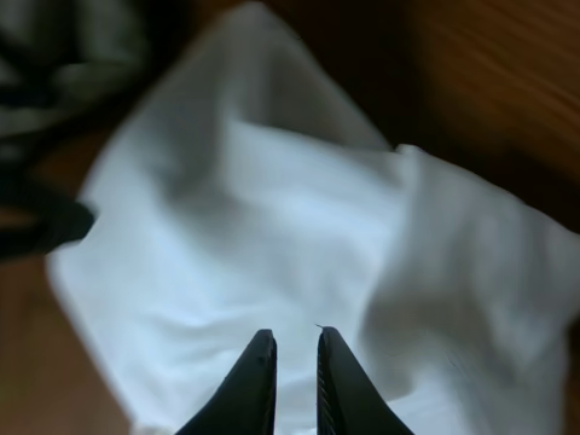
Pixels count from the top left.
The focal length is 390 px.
- How far is the point at [178, 137] to the shirt seen at [277, 206]? Report lengths in metres. Just the number.
= 0.058
- Give the 3D distance separating the point at [262, 156] and the point at [558, 337]. Report lengths in metres. Just the number.
= 0.136
- Give me the depth of the shirt seen at [277, 206]. Report lengths in metres. Just the number.
= 0.175
- distance from the point at [424, 141] to the point at [338, 344]? Report lengths in metres. Just the number.
= 0.125
